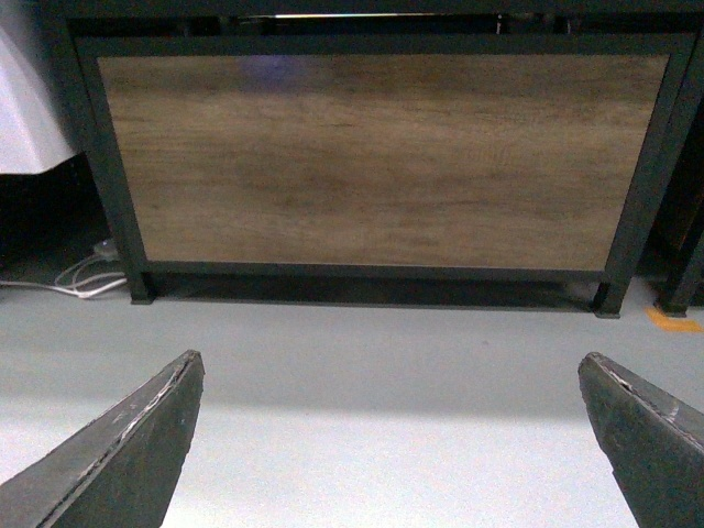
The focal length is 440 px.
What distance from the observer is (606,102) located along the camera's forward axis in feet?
2.430

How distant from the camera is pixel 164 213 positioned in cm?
89.6

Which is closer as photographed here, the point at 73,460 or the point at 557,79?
the point at 73,460

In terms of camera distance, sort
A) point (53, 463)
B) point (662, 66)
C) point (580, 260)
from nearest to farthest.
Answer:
point (53, 463), point (662, 66), point (580, 260)

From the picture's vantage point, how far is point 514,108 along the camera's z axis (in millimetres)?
748

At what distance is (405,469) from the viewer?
25.40 inches

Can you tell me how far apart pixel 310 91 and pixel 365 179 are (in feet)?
0.606

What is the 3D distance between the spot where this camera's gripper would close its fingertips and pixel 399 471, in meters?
0.612

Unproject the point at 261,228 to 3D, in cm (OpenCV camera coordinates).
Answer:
(-18.7, -8.4, 89.8)

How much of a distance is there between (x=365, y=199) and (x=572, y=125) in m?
0.388

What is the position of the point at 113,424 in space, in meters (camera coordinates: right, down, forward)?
(-0.040, 0.026, 0.073)

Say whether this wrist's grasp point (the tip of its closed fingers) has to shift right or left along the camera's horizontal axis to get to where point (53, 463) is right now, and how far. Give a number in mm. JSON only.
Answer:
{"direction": "left", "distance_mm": 53}

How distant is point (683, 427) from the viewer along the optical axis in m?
0.073

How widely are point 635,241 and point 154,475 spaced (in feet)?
3.200

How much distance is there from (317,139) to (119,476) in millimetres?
774

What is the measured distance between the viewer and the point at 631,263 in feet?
2.884

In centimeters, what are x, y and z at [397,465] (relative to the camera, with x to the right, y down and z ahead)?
(6.8, 29.3, 65.1)

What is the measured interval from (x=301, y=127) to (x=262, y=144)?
0.270 ft

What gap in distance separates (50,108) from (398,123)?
2.155 ft

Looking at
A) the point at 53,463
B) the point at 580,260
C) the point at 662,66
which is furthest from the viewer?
the point at 580,260

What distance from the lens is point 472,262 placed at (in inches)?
35.55

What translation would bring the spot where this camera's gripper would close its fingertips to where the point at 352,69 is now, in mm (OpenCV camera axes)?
(-8, -356, 629)

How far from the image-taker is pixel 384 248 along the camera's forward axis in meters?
0.902

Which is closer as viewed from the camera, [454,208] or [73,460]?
[73,460]

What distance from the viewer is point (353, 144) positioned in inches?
31.31

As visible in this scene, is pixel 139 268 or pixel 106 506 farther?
pixel 139 268

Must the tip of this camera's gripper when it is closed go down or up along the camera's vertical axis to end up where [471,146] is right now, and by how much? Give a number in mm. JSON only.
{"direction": "up", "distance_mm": 243}
